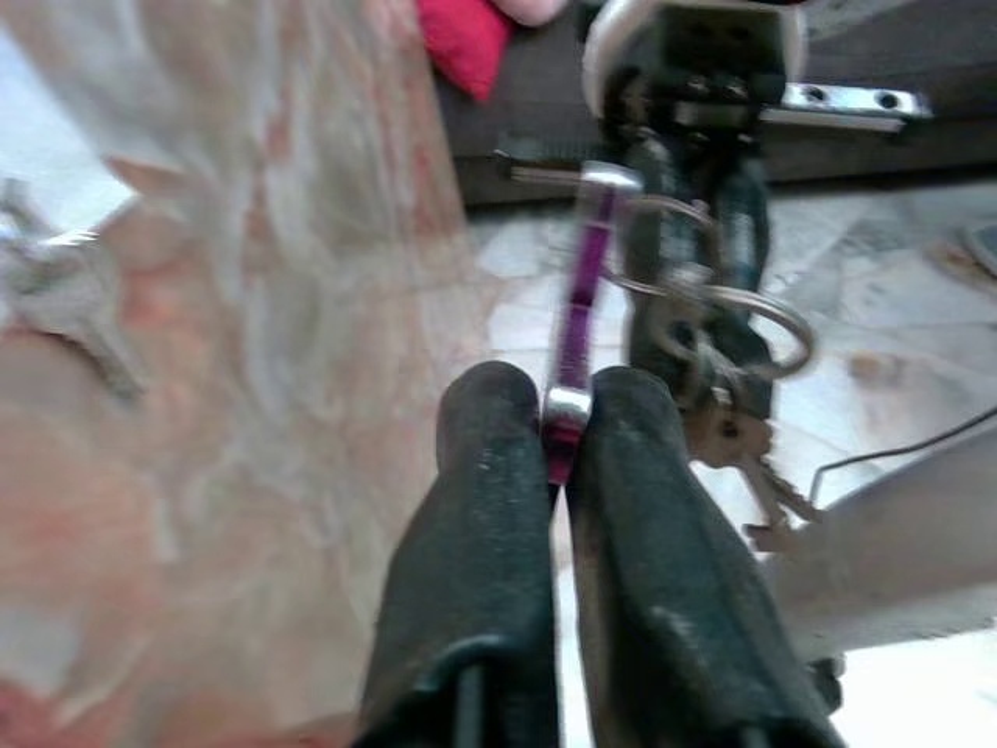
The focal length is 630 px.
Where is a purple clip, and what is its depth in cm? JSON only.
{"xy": [608, 187], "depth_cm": 9.8}
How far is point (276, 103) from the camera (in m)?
0.339
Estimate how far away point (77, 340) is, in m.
0.174
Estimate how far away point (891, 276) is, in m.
1.233
